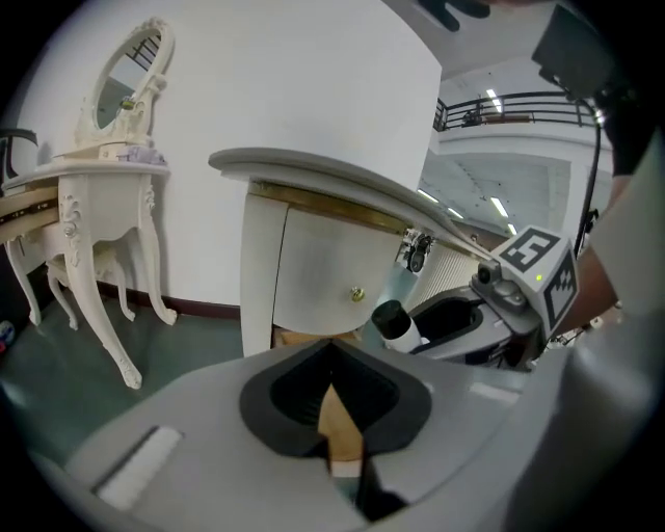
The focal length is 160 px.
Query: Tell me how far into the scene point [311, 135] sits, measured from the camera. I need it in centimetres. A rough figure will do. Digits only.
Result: 56
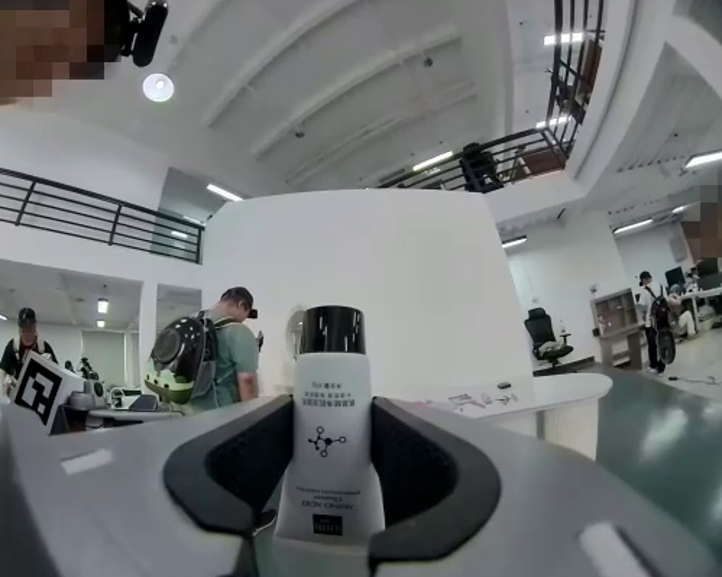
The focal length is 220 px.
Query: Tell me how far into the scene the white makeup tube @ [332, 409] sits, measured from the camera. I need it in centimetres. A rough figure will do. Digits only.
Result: 9
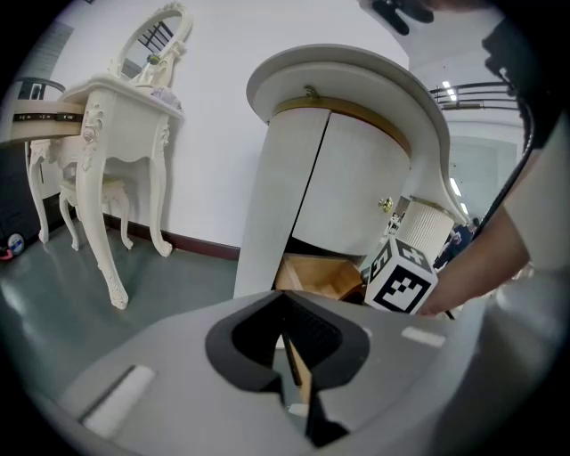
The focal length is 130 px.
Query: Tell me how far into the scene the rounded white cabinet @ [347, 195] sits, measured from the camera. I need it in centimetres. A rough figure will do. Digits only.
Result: 20
